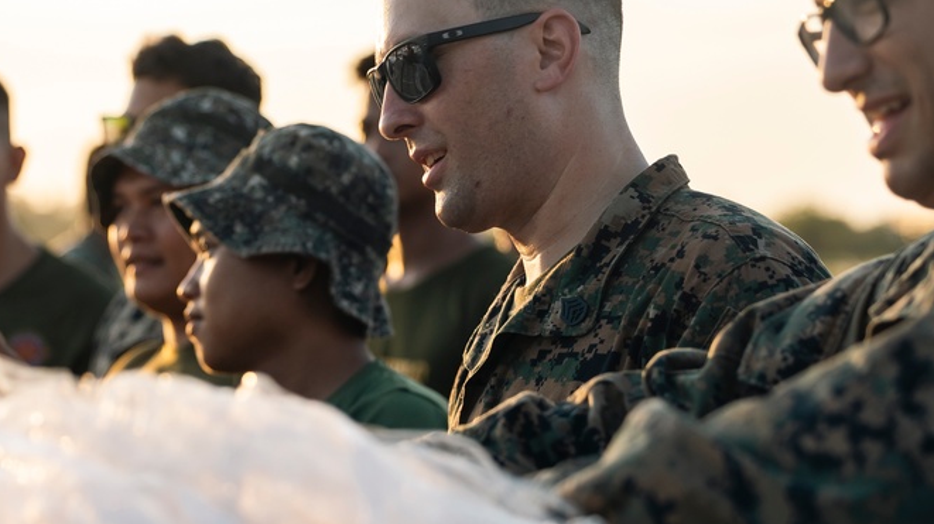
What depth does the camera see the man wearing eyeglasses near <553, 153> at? About 218.2 centimeters.
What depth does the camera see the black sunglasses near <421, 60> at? About 217.8 centimeters.
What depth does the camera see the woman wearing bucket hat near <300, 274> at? About 229.9 centimeters.
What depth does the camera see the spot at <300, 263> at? About 229.9 centimeters.
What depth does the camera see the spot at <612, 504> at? About 144.6 centimeters.
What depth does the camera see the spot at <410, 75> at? About 218.1 centimeters.
